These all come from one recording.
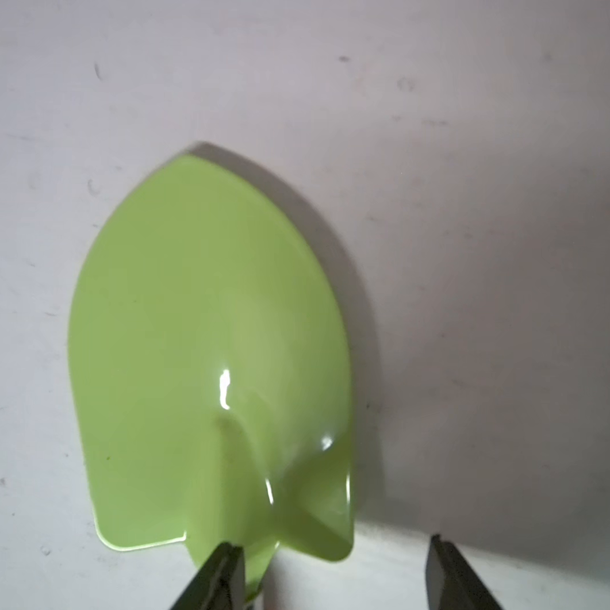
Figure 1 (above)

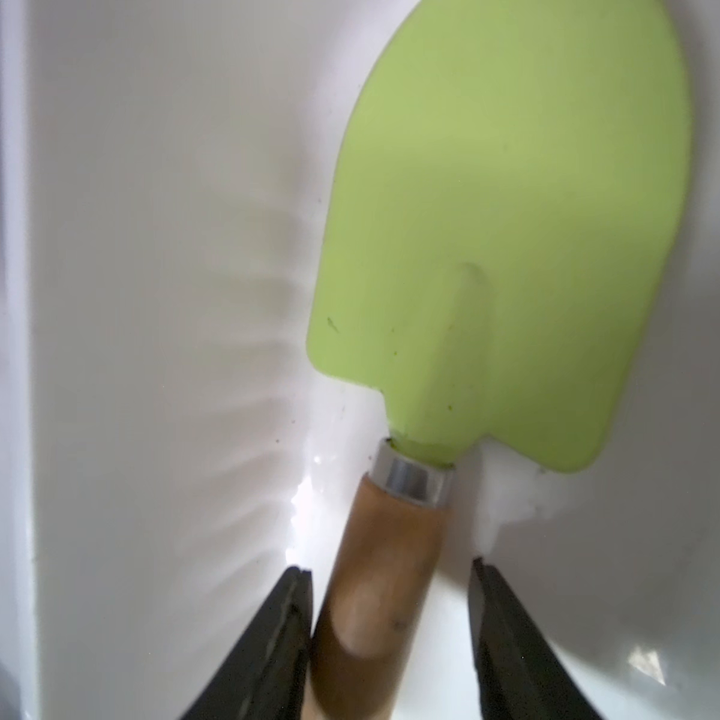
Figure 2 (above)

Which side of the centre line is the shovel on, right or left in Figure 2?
right
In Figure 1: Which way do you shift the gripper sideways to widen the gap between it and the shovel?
right
